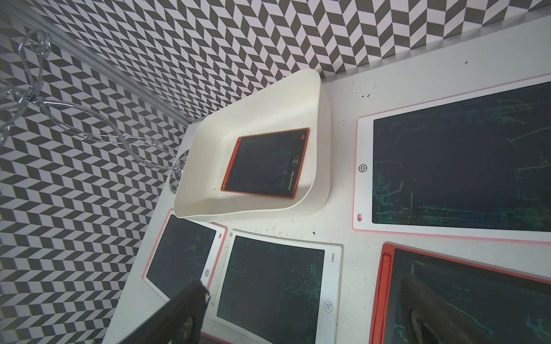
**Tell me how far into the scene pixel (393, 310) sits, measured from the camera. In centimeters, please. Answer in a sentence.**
The distance between the lens and pixel (393, 310) is 23.1 cm.

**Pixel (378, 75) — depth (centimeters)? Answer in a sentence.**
Along the camera's viewing axis, pixel (378, 75) is 37.0 cm out.

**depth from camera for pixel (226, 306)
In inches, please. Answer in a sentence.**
Along the camera's viewing axis, pixel (226, 306) is 14.1 in out.

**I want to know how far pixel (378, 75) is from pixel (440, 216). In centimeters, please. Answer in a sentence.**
Pixel (378, 75) and pixel (440, 216) are 26.2 cm apart.

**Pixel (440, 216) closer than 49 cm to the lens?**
Yep.

